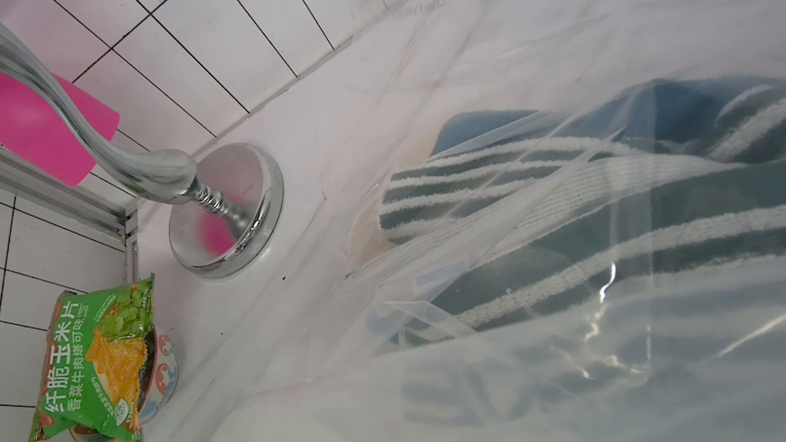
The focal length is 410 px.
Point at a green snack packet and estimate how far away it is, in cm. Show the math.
Pixel: (99, 354)
Edges: (46, 350), (151, 369)
Span in the image = √((151 - 46)² + (369 - 350)²) = 107 px
Real span ≈ 9.2 cm
Distance from the camera = focal length × real span / span in the image = 410 × 9.2 / 107 = 35.3 cm
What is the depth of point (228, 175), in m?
0.43
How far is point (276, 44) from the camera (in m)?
0.49
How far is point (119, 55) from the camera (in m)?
0.45
